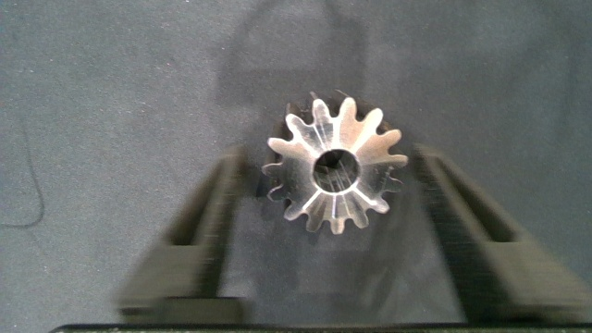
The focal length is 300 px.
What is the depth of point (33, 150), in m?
0.127
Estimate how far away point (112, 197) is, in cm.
13.6
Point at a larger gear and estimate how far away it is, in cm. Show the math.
Location: (336, 166)
Opposite edges: (316, 229), (351, 98)
Size in the image = √((351 − 316)² + (229 − 98)²) = 136 px
Actual size ≈ 4.7 cm
Distance = focal length × actual size ÷ size in the image = 300 × 4.7 ÷ 136 = 10.4 cm
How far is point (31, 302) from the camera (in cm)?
15.3
